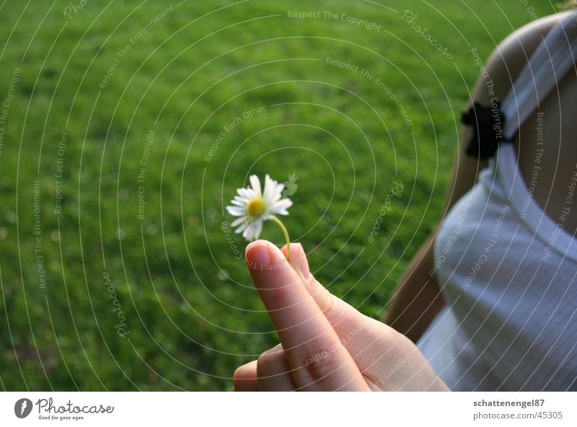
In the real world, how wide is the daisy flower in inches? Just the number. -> 0.9
